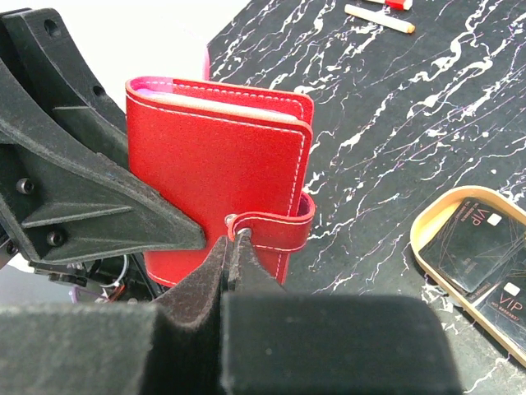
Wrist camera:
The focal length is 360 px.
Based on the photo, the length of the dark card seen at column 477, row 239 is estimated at 0.085 metres.
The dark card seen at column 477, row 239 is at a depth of 0.358 metres.
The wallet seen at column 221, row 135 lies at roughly 0.132 metres from the camera.
